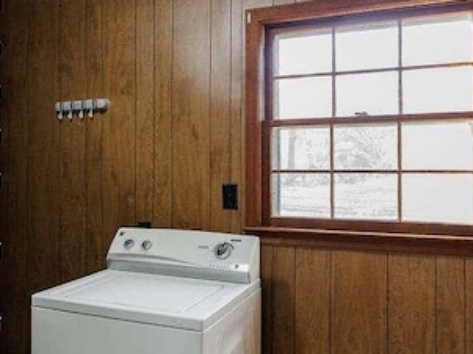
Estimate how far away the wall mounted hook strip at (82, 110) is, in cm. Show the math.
Opposite edges: (54, 111), (110, 106)
Actual size ≈ 30.1 cm
Size in pixels = sqrt((110 - 54)^2 + (111 - 106)^2) = 56 px
Focal length ≈ 540 px
Depth = focal length * actual size / size in pixels = 540 * 30.1 / 56 = 290.2 cm
